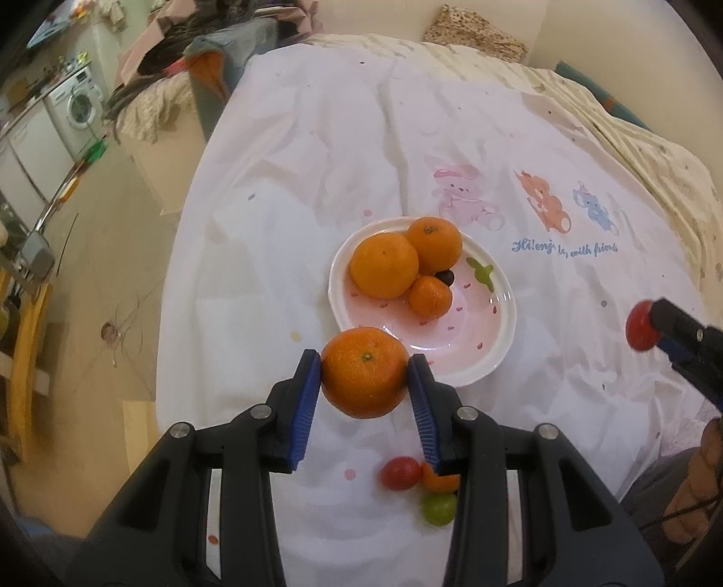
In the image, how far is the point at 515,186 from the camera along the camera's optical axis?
0.384 metres

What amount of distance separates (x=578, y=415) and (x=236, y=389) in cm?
35.1

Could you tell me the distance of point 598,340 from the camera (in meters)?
0.270

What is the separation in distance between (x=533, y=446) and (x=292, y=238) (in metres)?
0.277

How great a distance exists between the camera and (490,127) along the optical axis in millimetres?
477

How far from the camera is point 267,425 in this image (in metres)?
0.071

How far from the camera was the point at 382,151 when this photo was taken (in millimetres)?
386

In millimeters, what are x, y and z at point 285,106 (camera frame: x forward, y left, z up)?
(357, 122, 288)

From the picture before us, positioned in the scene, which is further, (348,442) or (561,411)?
(561,411)

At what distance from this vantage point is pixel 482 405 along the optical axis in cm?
23.2

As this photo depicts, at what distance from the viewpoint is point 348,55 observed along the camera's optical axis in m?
0.540

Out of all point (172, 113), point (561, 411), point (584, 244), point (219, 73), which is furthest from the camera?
point (172, 113)

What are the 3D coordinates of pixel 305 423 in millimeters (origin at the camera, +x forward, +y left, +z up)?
(83, 19, -44)

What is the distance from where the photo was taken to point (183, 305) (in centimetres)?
25.2

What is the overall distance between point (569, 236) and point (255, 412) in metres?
0.482

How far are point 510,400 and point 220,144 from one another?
46.0 centimetres

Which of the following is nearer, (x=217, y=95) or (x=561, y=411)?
(x=561, y=411)

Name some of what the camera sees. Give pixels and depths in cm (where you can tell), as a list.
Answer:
- small red tomato [399, 473]: 18.2 cm
- dark grape [445, 277]
- washing machine [77, 106]
- pink plate [461, 357]: 25.1 cm
- green grape [438, 508]: 16.8 cm
